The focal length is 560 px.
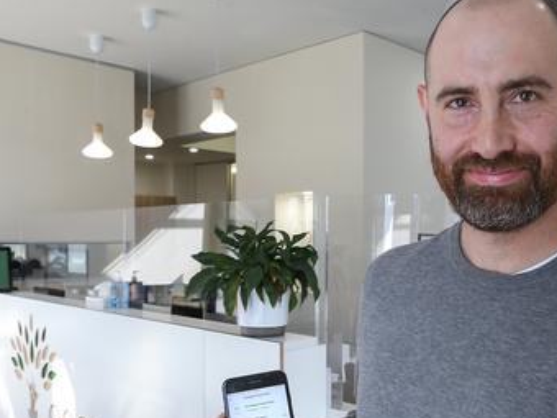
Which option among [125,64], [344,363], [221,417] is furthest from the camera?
[125,64]

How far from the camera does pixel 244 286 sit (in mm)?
2218

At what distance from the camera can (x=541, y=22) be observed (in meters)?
0.65

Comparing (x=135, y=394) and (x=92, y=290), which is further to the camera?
(x=92, y=290)

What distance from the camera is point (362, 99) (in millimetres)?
4371

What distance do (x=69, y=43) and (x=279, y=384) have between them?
4.59 m

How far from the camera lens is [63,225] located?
4.66 meters

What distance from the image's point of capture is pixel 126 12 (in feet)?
13.8

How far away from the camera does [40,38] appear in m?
4.90

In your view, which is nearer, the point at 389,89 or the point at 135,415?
the point at 135,415

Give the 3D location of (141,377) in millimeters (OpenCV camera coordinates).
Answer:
(-656, 834, 2904)

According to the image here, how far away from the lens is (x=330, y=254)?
104 inches

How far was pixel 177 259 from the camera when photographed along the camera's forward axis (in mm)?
3092

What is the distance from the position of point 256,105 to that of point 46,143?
5.99 ft

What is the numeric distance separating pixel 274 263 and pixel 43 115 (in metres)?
3.75

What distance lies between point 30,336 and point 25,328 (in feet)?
0.35

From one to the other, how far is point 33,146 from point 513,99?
16.8 feet

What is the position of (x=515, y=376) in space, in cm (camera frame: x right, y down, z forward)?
(28, 20, 63)

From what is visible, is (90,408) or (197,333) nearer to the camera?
(197,333)

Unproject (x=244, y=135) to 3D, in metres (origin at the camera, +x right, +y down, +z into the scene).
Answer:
(-0.30, -0.71, 5.56)

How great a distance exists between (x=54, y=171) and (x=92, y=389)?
2.56 meters

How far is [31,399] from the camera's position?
13.1 ft

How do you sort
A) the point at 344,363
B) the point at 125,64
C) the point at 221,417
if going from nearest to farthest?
the point at 221,417 → the point at 344,363 → the point at 125,64
